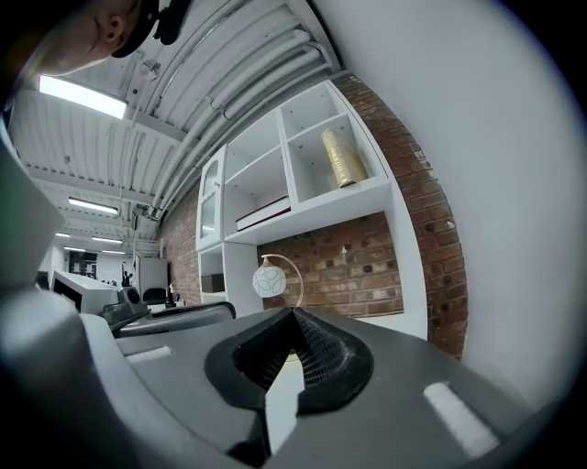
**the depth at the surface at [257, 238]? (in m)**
The depth of the surface at [257, 238] is 0.690 meters.

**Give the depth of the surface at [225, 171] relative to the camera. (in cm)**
In this image, the depth of the surface at [225, 171] is roughly 73.3 centimeters.

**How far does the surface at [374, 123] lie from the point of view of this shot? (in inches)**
In camera coordinates, the surface at [374, 123] has a depth of 24.7 inches.

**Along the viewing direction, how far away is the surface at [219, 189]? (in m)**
The distance from the camera to the surface at [219, 189] is 0.693 meters.

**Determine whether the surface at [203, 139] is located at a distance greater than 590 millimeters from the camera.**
yes

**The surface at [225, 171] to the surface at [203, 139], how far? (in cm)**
Going straight from the surface at [225, 171] to the surface at [203, 139] covers 105.1 centimeters.

